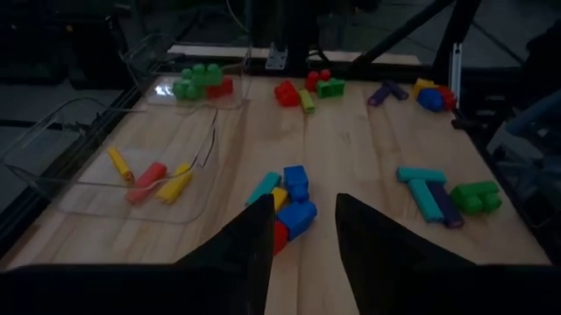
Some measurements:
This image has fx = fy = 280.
Question: need to line the fingers up with the red block @ 281,230, which way, left or right?
Answer: left

Question: need to line the fingers up with the small plastic toy brick @ 170,191, which way, left or right?
Answer: left

Question: if the hand moves 10 centimeters straight ahead, does it still fall short of the red block @ 281,230
Yes or no?
Answer: yes

